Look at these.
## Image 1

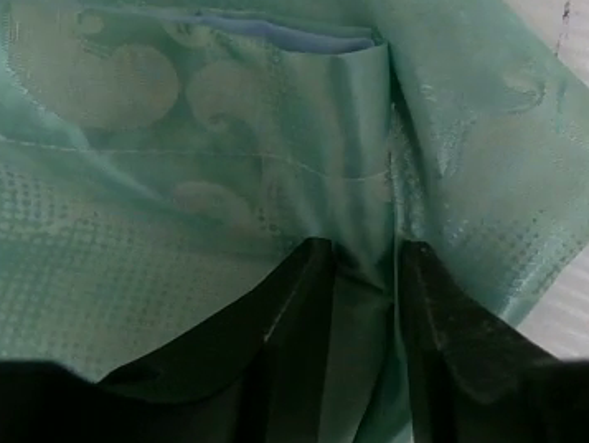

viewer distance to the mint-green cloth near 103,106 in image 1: 14 cm
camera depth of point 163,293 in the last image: 15 cm
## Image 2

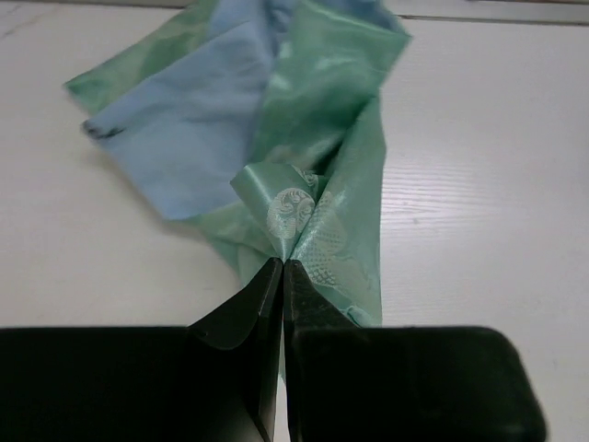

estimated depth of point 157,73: 32 cm
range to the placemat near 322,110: 33 cm
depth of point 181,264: 33 cm
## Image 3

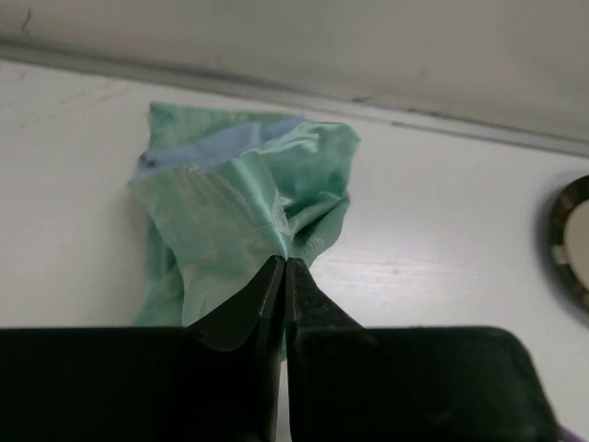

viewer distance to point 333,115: 52 cm
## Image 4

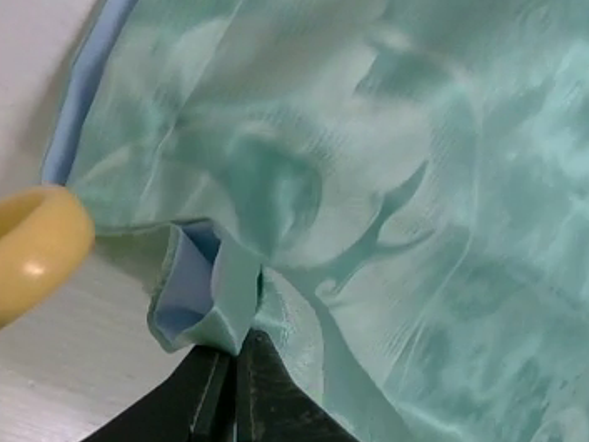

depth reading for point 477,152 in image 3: 54 cm
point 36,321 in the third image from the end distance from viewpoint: 32 cm
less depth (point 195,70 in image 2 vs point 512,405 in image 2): point 512,405 in image 2
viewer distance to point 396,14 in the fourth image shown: 24 cm
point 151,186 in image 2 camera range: 31 cm
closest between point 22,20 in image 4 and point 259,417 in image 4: point 259,417 in image 4
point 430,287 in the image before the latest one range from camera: 46 cm
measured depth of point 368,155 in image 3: 51 cm
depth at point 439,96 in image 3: 52 cm
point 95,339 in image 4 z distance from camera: 21 cm
